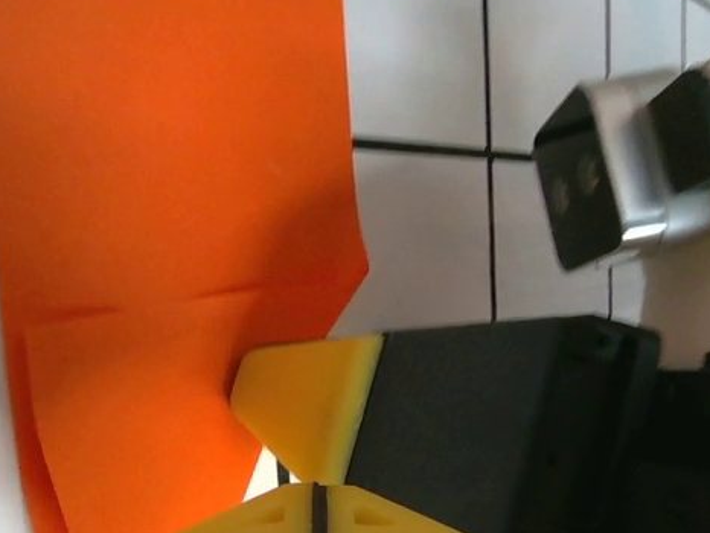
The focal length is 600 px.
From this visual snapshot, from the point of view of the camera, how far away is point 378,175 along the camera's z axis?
17.8 cm

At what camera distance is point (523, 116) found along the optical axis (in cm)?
23.5

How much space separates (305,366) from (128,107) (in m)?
0.065

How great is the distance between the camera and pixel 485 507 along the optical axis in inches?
4.36

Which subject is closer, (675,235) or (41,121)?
(41,121)

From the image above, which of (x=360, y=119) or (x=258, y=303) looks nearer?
(x=258, y=303)

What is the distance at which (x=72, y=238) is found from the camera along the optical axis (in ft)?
0.377

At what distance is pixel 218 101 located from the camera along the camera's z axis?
0.139m

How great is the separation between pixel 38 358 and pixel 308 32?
0.104 m

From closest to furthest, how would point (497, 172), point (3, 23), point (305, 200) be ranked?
point (3, 23) → point (305, 200) → point (497, 172)

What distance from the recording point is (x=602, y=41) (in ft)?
0.930

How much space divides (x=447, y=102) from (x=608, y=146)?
7.1 cm

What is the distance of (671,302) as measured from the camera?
142mm

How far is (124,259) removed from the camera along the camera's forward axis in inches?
4.83

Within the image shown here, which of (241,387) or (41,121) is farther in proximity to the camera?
(241,387)

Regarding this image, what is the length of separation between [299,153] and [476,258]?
0.085m

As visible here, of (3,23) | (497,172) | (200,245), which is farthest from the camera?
(497,172)

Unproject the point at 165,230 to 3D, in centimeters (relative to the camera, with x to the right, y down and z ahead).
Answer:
(-4.1, -0.8, 12.9)

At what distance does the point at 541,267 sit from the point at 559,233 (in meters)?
0.078

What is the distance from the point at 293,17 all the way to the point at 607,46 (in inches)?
7.47

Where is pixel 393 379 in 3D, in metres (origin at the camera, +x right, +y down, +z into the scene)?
(0.007, 0.022, 0.116)

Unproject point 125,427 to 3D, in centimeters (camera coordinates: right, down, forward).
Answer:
(-4.8, 3.4, 12.2)

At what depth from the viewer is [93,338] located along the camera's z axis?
118 millimetres
